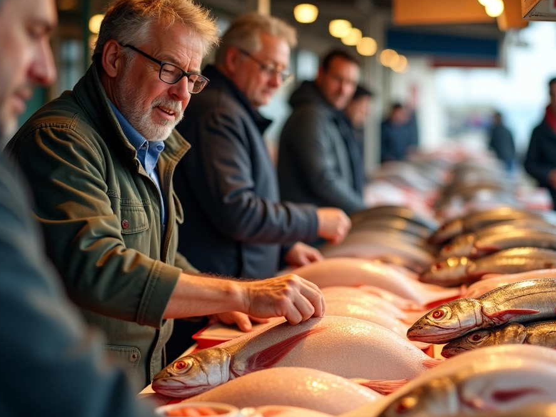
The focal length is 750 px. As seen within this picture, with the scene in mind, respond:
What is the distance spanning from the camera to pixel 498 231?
3.99 meters

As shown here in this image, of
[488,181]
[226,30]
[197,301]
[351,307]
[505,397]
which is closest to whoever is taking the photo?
[505,397]

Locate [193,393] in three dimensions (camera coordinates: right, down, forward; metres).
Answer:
(-0.24, 0.53, 2.14)

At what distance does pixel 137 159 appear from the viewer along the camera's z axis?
2.56 meters

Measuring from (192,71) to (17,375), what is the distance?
1608 mm

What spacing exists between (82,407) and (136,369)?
4.43 ft

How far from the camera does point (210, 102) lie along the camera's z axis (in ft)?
11.9

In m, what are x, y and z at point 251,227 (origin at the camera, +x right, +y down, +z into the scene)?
(-0.12, 0.08, 3.41)

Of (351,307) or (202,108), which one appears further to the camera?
(202,108)

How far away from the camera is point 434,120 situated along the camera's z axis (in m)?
32.3

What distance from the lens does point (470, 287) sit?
10.5 ft

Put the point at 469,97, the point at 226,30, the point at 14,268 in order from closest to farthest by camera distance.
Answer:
the point at 14,268 → the point at 226,30 → the point at 469,97

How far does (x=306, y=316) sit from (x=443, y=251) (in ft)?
6.85

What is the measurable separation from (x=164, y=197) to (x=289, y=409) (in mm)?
1207

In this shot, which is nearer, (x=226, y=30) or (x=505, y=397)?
(x=505, y=397)

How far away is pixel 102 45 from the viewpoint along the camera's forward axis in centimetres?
260

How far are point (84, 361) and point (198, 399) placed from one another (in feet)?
2.54

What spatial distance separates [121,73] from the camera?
2.54 meters

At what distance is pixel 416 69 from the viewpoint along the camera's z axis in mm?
28573

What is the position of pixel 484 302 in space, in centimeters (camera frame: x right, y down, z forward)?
(67, 31, 246)

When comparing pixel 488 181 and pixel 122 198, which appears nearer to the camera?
pixel 122 198

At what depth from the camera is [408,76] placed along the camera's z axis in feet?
90.8

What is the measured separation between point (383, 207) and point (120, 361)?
2.98 m
